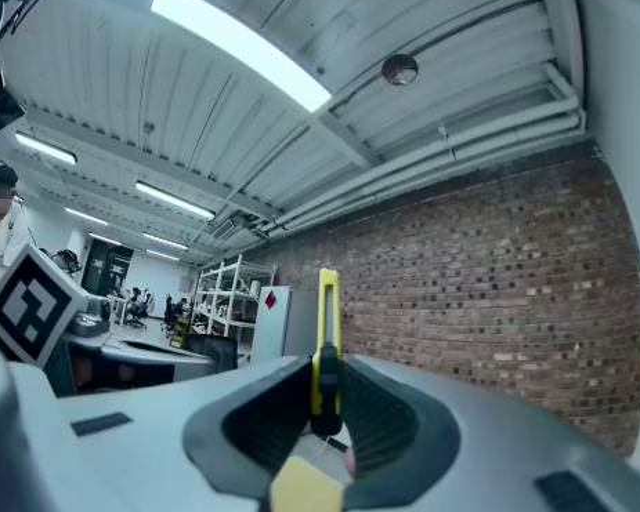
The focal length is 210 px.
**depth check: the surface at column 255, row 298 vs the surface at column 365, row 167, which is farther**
The surface at column 255, row 298.

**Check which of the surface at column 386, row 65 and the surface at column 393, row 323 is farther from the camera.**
The surface at column 393, row 323.

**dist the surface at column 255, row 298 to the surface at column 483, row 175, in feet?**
9.8 ft.

